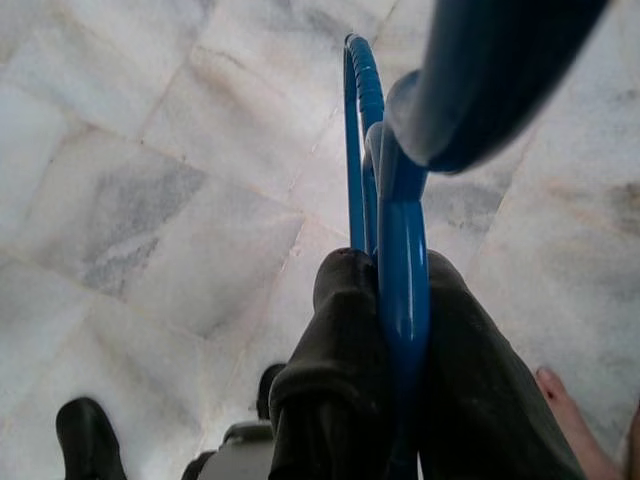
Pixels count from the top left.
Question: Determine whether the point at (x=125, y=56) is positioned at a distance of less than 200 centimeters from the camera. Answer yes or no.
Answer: Yes

